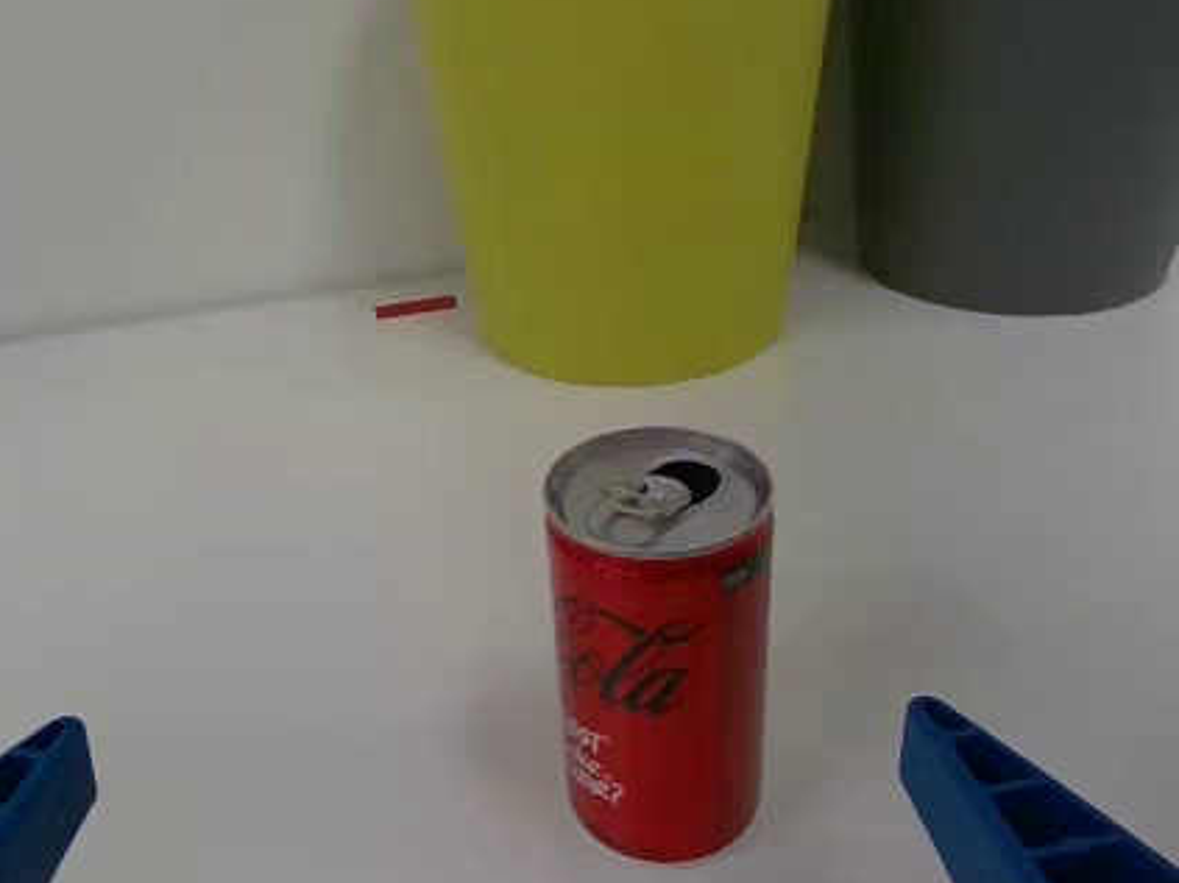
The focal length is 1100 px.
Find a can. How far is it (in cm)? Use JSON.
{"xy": [656, 642], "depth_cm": 24.2}
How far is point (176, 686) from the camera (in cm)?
36.4
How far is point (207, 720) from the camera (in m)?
0.347
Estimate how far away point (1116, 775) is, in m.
0.290
